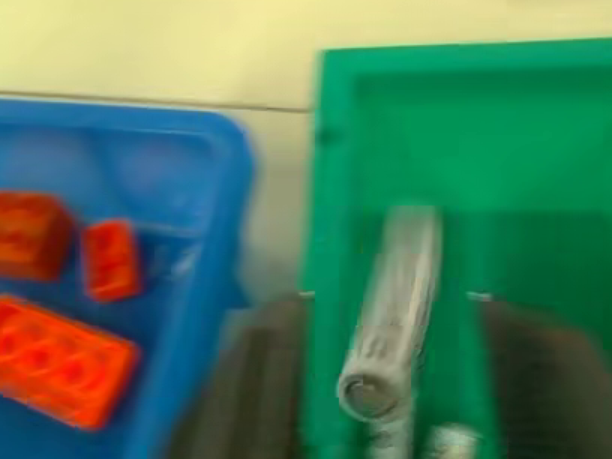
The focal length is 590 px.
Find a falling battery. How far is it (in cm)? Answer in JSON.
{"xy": [392, 314], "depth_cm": 18.2}
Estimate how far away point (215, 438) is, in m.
0.065
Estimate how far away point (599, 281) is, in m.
0.213
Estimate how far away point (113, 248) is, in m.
0.241
